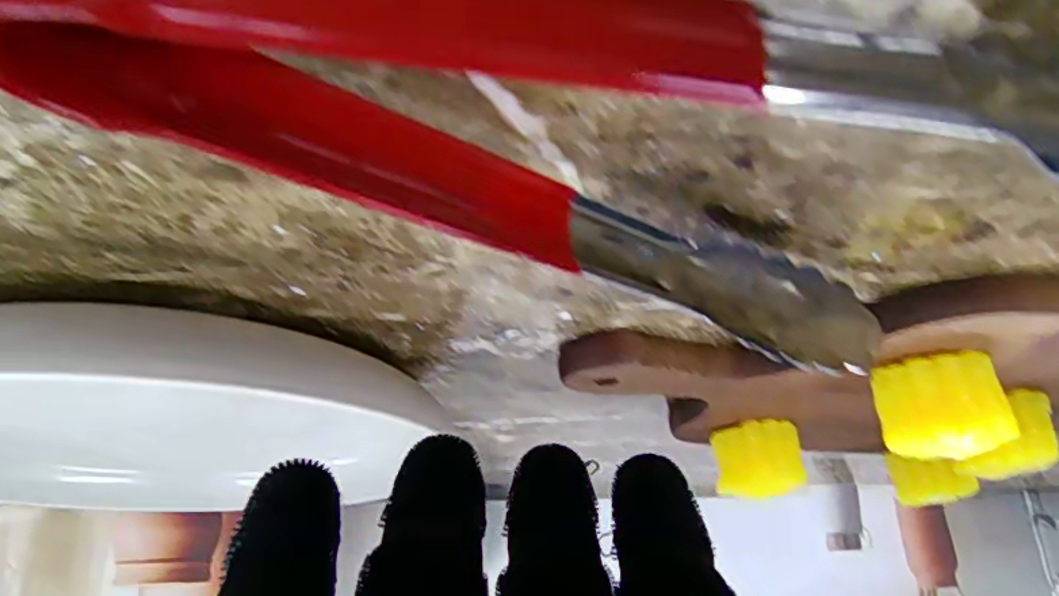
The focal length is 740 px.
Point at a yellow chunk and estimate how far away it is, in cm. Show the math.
Position in the image: (945, 412)
Opposite edges: (932, 355), (957, 459)
Size in the image = sqrt((957 - 932)**2 + (459 - 355)**2) = 107 px
True size ~ 4.1 cm
Distance = focal length * true size / size in the image = 740 * 4.1 / 107 = 28.4 cm
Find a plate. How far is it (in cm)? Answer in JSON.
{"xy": [79, 405], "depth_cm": 31.0}
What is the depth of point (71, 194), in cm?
17.8
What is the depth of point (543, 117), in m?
0.160
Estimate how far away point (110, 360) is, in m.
0.197
